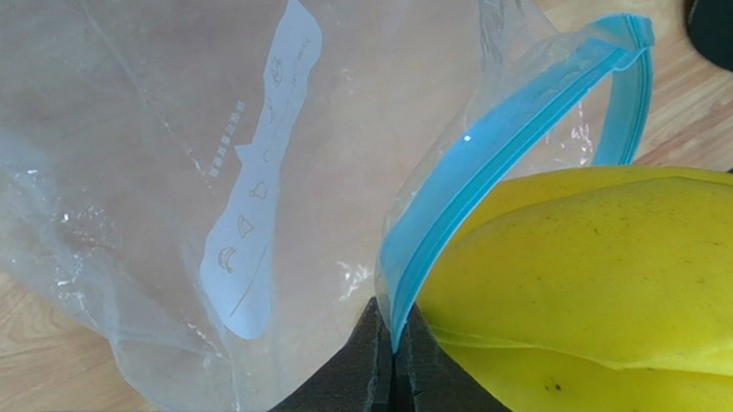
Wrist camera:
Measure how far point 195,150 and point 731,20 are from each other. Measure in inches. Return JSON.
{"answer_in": 15.6}
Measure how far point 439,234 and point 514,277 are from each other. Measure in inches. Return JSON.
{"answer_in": 0.8}
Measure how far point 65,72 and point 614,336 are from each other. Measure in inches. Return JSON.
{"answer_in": 9.3}
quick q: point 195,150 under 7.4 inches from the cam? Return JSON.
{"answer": false}
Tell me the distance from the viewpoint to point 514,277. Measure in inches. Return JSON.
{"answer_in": 4.8}
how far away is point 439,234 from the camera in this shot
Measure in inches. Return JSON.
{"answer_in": 4.6}
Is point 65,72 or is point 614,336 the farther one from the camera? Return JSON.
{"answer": "point 65,72"}
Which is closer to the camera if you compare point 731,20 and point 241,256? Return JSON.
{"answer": "point 241,256"}
